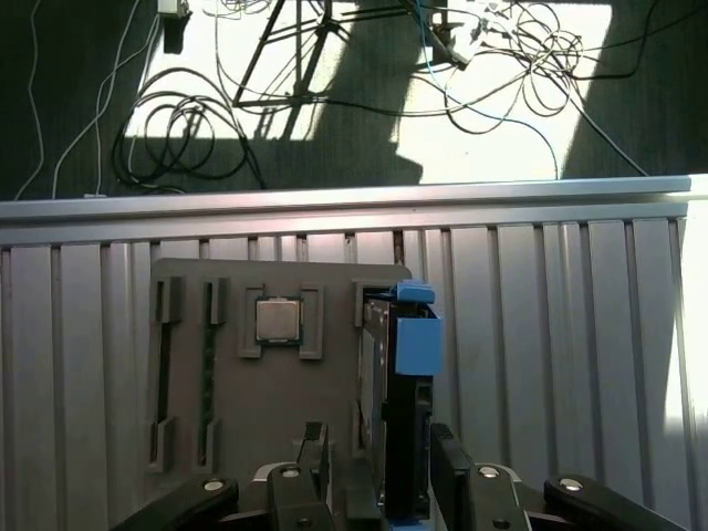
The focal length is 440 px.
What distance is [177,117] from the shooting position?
1.217m

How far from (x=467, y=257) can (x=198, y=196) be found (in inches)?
8.99

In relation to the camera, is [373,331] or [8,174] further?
[8,174]

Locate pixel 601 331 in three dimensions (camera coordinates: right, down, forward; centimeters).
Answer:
(20.9, 5.1, 36.7)

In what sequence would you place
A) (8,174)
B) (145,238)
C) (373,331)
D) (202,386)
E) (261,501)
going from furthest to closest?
(8,174), (145,238), (202,386), (373,331), (261,501)

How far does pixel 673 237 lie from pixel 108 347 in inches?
19.03

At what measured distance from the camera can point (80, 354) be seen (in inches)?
13.79

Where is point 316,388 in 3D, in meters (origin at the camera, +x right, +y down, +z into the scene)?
(-0.029, 0.093, 0.346)

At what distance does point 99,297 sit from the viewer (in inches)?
13.90

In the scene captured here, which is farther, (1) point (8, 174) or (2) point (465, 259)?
(1) point (8, 174)

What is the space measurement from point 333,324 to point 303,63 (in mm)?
1089

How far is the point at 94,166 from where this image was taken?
1.211 m

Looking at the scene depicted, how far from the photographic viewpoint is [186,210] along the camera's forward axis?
1.173 ft

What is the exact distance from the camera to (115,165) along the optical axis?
121.1cm

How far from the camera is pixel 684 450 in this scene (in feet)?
1.200

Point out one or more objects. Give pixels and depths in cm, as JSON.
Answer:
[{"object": "grey holder", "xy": [278, 387], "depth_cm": 34.5}, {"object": "floor", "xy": [200, 145], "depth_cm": 121.4}, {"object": "disk", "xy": [401, 387], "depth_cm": 20.3}, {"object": "processor chip", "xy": [279, 321], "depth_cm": 33.7}]

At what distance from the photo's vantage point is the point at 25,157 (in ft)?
3.966

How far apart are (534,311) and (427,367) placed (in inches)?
7.99
